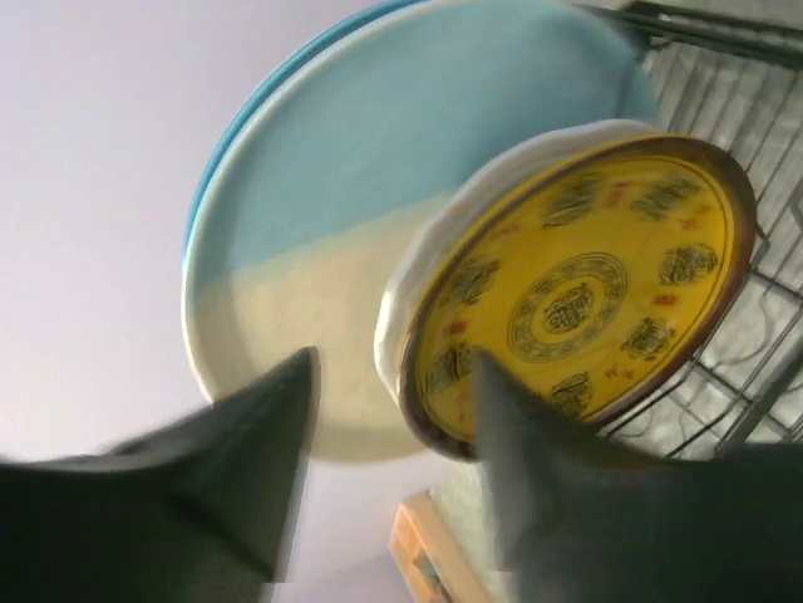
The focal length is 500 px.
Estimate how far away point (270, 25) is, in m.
0.345
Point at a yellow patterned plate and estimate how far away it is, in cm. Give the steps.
Position in the image: (600, 270)
Endpoints: (428, 444), (721, 151)
Size in the image = √((721 − 428)² + (444 − 151)²) = 414 px
True size ≈ 14.7 cm
Depth = focal length × true size / size in the image = 500 × 14.7 / 414 = 17.8 cm
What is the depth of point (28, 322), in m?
0.400
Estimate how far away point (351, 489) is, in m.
0.806
